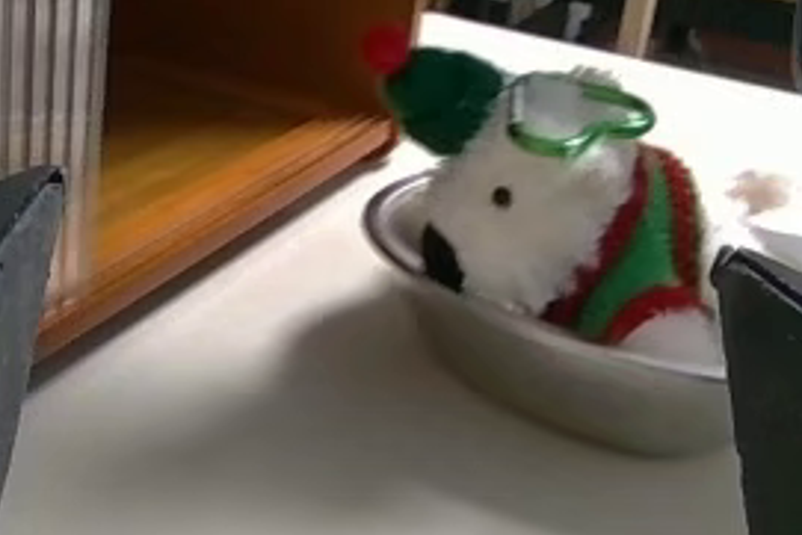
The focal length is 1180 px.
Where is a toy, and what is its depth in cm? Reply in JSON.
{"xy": [569, 223], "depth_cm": 33.0}
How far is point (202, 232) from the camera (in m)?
0.394
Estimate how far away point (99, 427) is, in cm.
32.3
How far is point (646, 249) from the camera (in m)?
0.339
